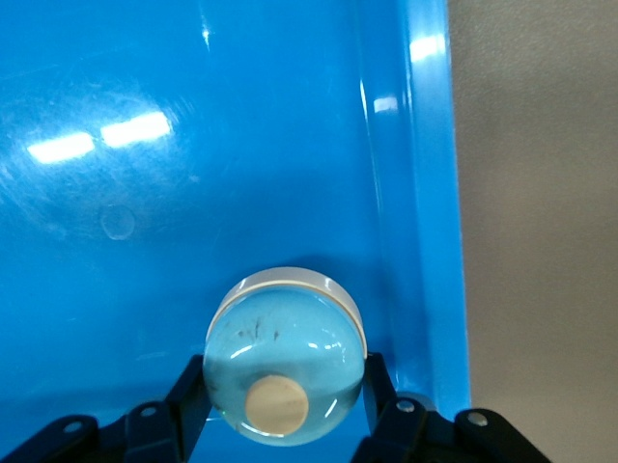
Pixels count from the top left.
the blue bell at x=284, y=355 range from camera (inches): 4.7
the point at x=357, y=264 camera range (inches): 6.4
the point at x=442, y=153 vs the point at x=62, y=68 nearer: point at x=442, y=153
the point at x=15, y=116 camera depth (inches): 6.1
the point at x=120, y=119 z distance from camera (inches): 6.0
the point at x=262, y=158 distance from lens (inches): 6.0
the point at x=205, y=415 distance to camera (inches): 5.6
